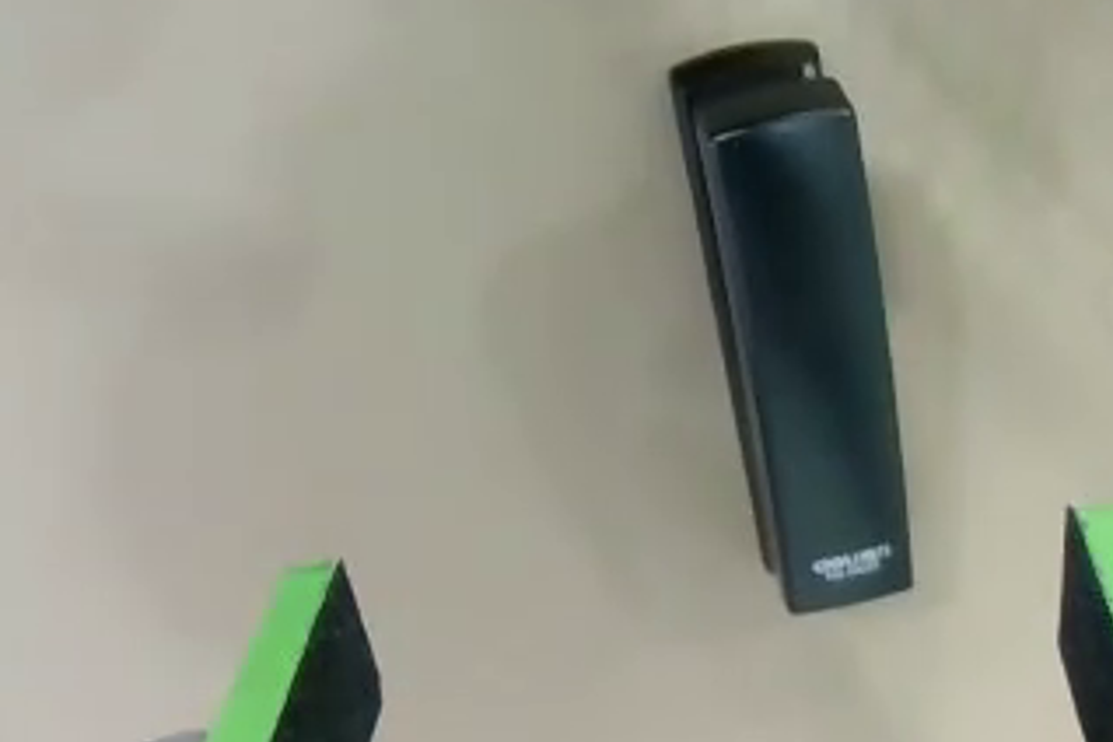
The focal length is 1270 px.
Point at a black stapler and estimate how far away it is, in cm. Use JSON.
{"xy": [796, 334], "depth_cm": 23.1}
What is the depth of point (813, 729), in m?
0.299
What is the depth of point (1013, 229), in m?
0.278
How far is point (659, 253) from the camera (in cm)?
27.9
